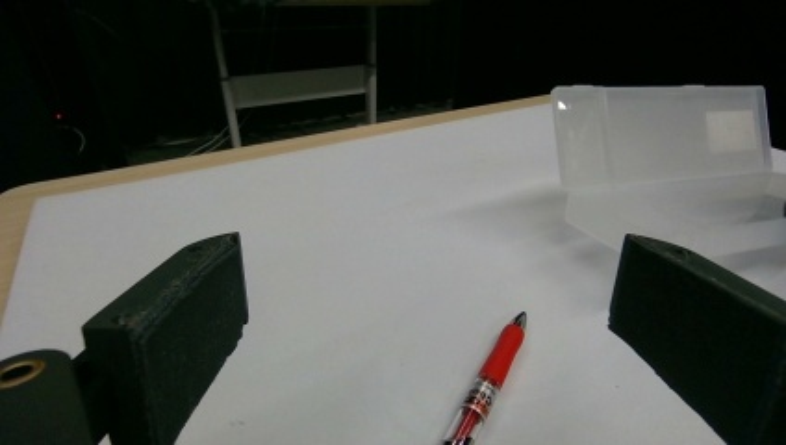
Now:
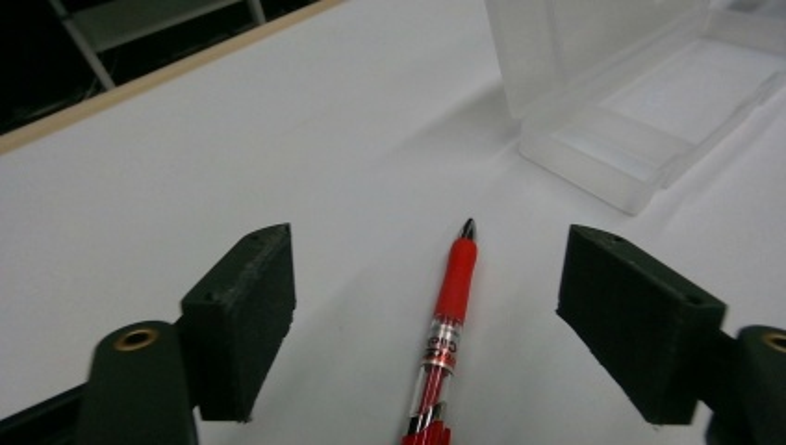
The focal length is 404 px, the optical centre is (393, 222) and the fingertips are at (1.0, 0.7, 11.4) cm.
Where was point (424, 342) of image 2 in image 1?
[465, 393]
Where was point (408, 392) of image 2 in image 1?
[446, 425]
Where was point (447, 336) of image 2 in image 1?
[486, 391]
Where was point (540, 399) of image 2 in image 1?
out of view
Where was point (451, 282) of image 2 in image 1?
[497, 353]
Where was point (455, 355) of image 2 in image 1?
[489, 408]
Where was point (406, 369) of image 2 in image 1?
[446, 409]
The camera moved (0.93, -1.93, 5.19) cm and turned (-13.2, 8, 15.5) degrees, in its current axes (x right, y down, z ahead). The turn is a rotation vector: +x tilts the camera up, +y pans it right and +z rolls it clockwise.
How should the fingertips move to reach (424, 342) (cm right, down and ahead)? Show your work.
In image 1: (465, 393)
Lens distortion: small
With the camera's turn undone = (465, 393) rotated by (13.2, -8, -15.5) degrees = (433, 274)
Parallax in y = 274 − 342 = -68 px
Pixels from centre = 274 − 222 = 52 px
Depth = (focal length × move down − pixels from centre × move ahead) ÷ parallax = (404 × (-1.93) − 52 × 5.19) ÷ (-68) = (-779.72 − 269.88) ÷ (-68) = -1049.6 ÷ (-68) = 15.4 cm
Right of the camera = (x − centre x) × depth ÷ focal length = (424 − 393) × 15.4 ÷ 404 = 1.2 cm
Down from the camera = (y − centre y) × depth ÷ focal length = (342 − 222) × 15.4 ÷ 404 = 4.6 cm
From the fingertips = (right, down, depth) − fingertips = (1.2, 4.6, 15.4) − (1.0, 0.7, 11.4) = (0.2, 3.9, 4.0) cm
Would the fingertips close on that exact spot? no
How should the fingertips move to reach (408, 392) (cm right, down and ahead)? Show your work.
In image 1: (446, 425)
Lens distortion: small
With the camera's turn undone = (446, 425) rotated by (13.2, -8, -15.5) degrees = (423, 306)
Parallax in y = 306 − 392 = -86 px
Pixels from centre = 306 − 222 = 84 px
Depth = (focal length × move down − pixels from centre × move ahead) ÷ parallax = (404 × (-1.93) − 84 × 5.19) ÷ (-86) = (-779.72 − 435.96) ÷ (-86) = -1215.68 ÷ (-86) = 14.1 cm
Right of the camera = (x − centre x) × depth ÷ focal length = (408 − 393) × 14.1 ÷ 404 = 0.5 cm
Down from the camera = (y − centre y) × depth ÷ focal length = (392 − 222) × 14.1 ÷ 404 = 5.9 cm
From the fingertips = (right, down, depth) − fingertips = (0.5, 5.9, 14.1) − (1.0, 0.7, 11.4) = (-0.5, 5.2, 2.7) cm
Would the fingertips close on that exact spot? no
